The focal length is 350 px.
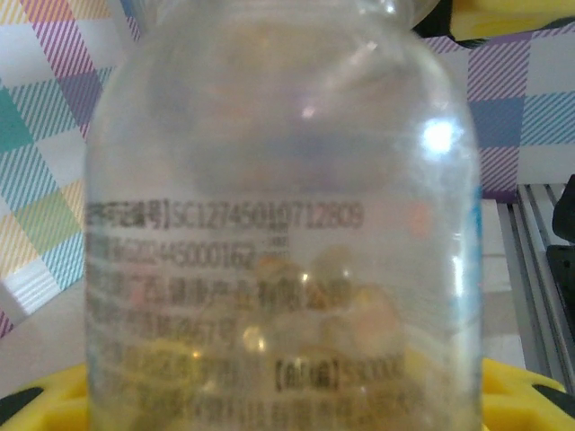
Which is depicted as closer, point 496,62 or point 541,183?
point 496,62

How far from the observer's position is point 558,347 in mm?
363

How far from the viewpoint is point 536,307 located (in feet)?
1.357

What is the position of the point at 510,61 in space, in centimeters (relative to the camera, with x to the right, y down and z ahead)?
(37.4, -25.4, 57.1)

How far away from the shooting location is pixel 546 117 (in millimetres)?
589

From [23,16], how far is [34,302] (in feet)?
1.571

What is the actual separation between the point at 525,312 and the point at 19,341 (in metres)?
0.705

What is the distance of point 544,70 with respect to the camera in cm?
56.0

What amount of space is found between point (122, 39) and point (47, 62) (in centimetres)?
19.0

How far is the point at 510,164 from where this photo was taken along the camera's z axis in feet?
2.121

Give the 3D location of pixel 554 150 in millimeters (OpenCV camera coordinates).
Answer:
(476, -116, 609)

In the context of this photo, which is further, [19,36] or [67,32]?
[67,32]

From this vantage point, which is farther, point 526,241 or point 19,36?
point 19,36

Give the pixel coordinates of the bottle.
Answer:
(287, 180)

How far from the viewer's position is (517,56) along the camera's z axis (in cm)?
56.4

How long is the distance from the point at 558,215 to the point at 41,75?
783 mm

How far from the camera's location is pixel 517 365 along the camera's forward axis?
34.6 cm

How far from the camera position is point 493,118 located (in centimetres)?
61.9
